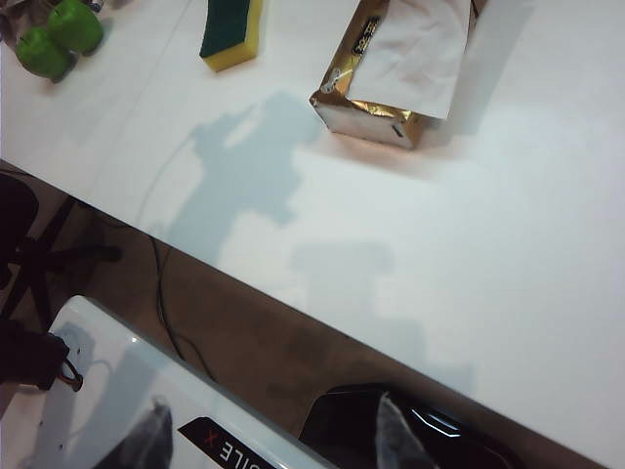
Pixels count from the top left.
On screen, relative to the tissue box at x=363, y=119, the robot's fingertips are lower.
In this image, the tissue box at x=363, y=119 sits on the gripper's right.
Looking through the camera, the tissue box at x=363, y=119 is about 15.4 in away.
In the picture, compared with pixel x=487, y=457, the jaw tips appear higher.
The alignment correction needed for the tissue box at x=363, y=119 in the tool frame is 1.7 in right and 1.5 in down.
